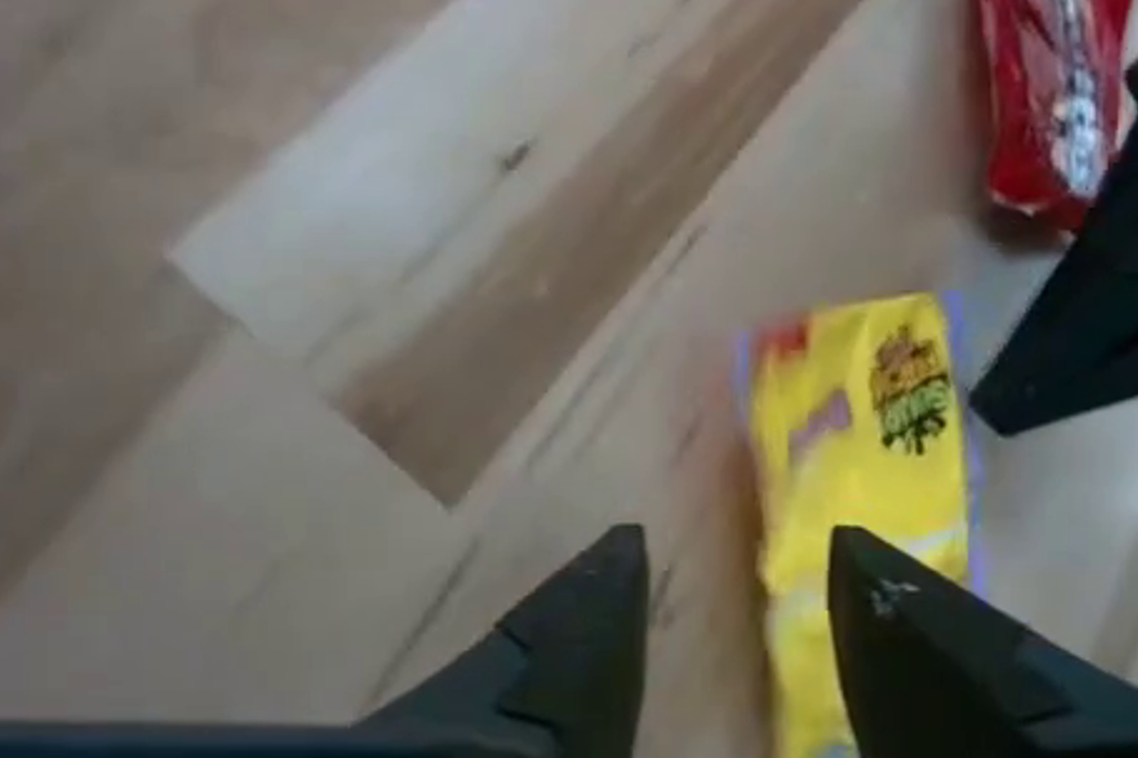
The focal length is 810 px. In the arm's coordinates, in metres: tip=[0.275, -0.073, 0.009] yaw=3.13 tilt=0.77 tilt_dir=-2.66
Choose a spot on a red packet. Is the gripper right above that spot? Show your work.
Red packet: at (1056, 83)
Spot straight below the gripper: (646, 549)
Gap right in the picture ≈ 0.104 m
Gap up in the picture ≈ 0.095 m
Picture right, in the arm's axes = (cos(yaw), sin(yaw)) = (cos(3.13), sin(3.13)) = (-1.000, 0.012)
Picture up, in the arm's axes = (-sin(yaw), cos(yaw)) = (-0.012, -1.000)
Move = gap right * picture right + gap up * picture up = 0.104 * (-1.000, 0.012) + 0.095 * (-0.012, -1.000) = (-0.105, -0.094) m
Target = tip + move = (0.275, -0.073) + (-0.105, -0.094) = (0.170, -0.167) m
Distance to move = sqrt((-0.105)^2 + (-0.094)^2) = 0.141 m
Lined up (within 0.02 m)? 0.141 >= 0.02, so no
